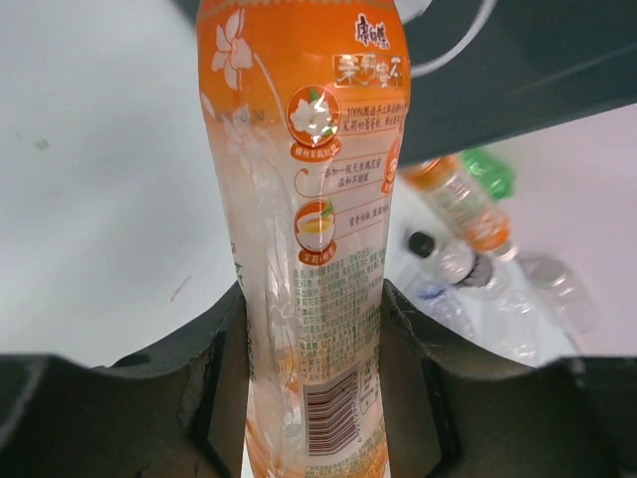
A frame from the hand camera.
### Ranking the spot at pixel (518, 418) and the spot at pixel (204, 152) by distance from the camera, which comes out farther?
The spot at pixel (204, 152)

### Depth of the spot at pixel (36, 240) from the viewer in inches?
10.2 inches

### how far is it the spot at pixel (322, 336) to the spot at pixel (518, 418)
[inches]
2.5 inches

